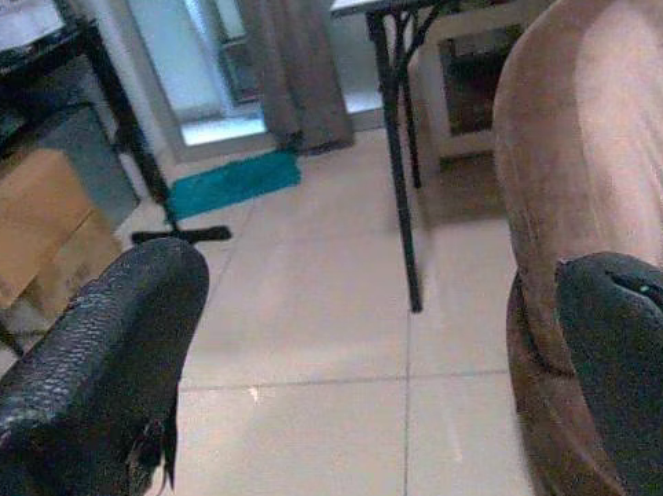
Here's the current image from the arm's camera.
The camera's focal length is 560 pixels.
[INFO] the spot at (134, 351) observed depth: 0.07 m.
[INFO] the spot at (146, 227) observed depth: 1.90 m.
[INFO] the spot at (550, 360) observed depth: 0.64 m.
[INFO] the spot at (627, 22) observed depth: 0.67 m.
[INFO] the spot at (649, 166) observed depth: 0.65 m.
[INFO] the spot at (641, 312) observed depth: 0.08 m.
